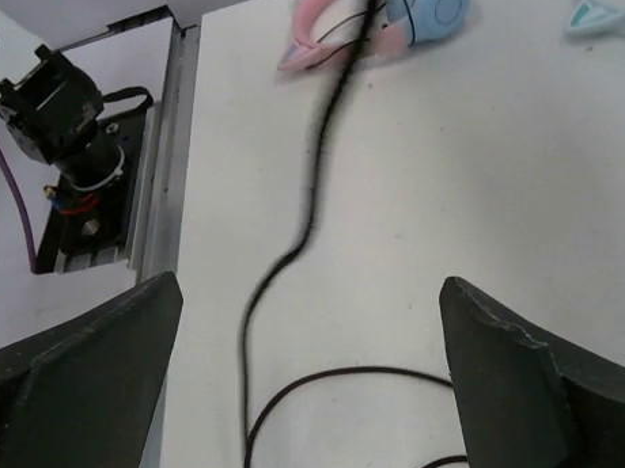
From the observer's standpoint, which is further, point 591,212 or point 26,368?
point 591,212

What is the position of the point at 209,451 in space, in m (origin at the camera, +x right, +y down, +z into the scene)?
(-0.073, 0.156, 0.384)

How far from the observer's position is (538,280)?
0.385m

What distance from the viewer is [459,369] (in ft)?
0.419

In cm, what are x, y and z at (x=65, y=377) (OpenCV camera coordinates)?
(-3.9, 2.3, 8.6)

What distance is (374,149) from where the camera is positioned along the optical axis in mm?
508

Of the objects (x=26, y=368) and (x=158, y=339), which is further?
(x=158, y=339)

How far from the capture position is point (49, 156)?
0.501 meters

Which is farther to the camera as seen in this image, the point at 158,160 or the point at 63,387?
the point at 158,160

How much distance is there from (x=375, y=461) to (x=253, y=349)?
129mm

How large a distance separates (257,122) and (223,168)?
0.223 ft

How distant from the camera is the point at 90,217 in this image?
1.836 ft

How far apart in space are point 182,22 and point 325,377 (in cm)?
61.7

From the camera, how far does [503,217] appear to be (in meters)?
0.424

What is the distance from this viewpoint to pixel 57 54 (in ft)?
1.576

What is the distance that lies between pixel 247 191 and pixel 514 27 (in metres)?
0.330

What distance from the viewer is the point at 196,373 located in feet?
1.390

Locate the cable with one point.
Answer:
(302, 236)
